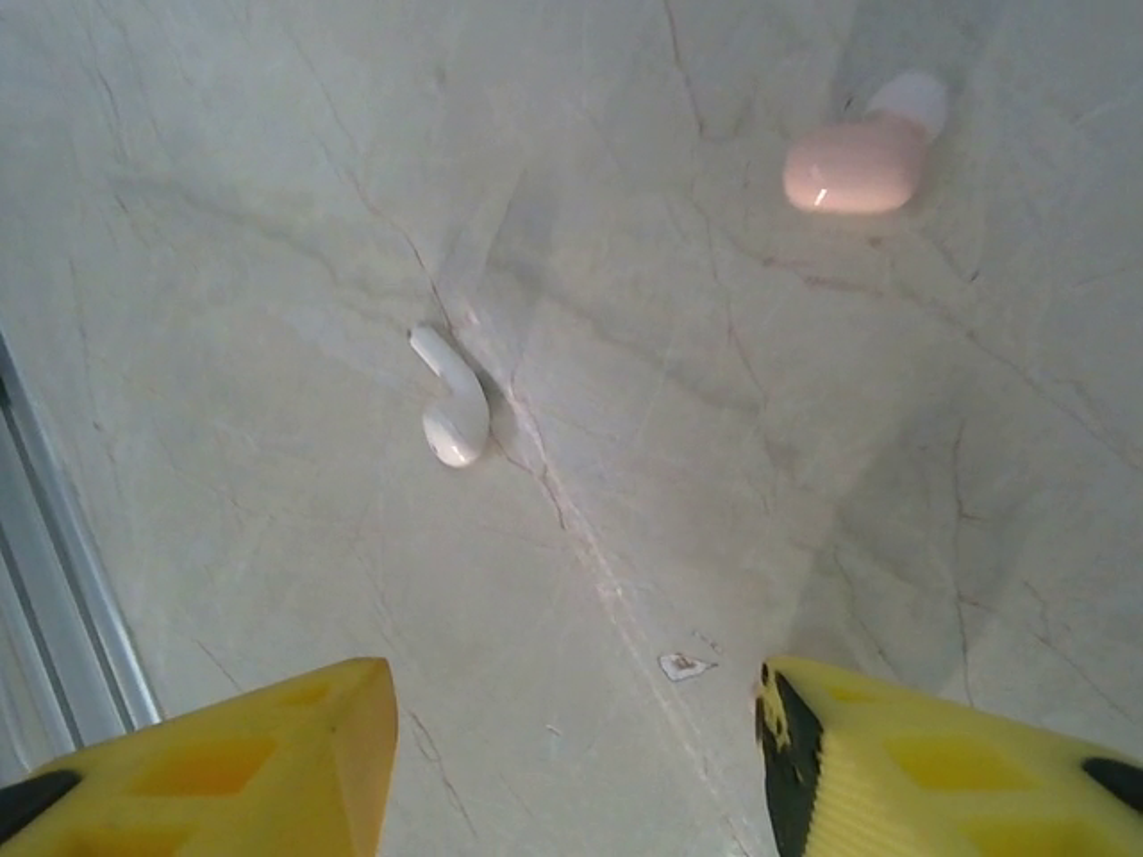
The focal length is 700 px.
Give me the depth of the white earbud seen at <458, 418>.
6.0 inches
Give me the depth of the pale pink bean-sized plastic earbud seen at <850, 168>.
4.5 inches
Please estimate how far the white earbud seen at <458, 418> lies from the pale pink bean-sized plastic earbud seen at <850, 168>.
3.5 inches
wondering how long the pale pink bean-sized plastic earbud seen at <850, 168> is
1.1 inches
How wide do my fingers need to spread to hold the pale pink bean-sized plastic earbud seen at <850, 168>?
0.6 inches
